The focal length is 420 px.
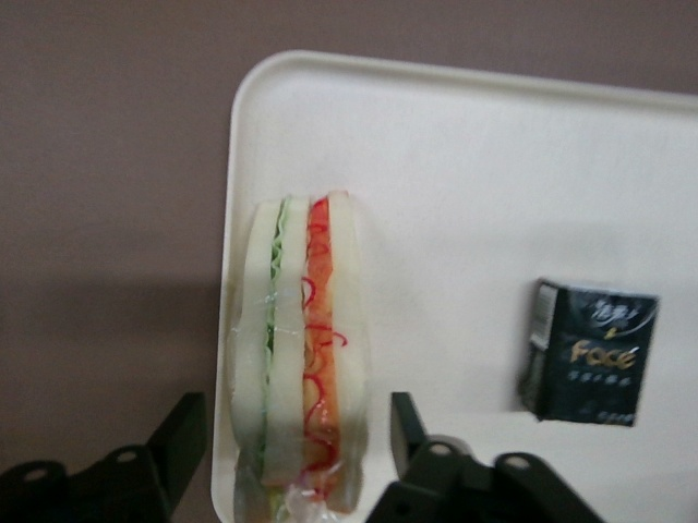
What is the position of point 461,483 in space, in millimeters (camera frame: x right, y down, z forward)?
(27, 53, 104)

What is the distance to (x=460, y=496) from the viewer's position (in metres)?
0.101

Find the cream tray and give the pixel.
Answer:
[458, 197]

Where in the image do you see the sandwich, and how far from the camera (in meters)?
(300, 360), 0.156 meters

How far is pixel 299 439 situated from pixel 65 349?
162mm

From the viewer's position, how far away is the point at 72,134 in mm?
215

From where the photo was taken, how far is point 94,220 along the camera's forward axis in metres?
0.221

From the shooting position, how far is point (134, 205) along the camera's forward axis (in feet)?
0.725

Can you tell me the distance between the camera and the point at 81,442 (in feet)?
0.773

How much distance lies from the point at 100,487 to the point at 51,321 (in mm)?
166

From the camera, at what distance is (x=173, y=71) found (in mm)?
214

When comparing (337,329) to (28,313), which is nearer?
(337,329)

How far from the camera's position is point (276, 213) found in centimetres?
21.3

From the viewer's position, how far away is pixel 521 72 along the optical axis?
0.221 m

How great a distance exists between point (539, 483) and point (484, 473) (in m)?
0.016

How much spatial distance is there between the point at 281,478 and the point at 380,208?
0.450 feet

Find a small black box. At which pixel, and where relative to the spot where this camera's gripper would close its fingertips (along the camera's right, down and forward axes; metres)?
[593, 350], offset (0.133, -0.011, 0.047)

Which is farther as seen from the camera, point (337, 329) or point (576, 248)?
point (576, 248)

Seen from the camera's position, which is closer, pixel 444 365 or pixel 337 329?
pixel 337 329

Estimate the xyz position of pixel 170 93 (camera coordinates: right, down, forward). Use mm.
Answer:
(-93, -89, 215)
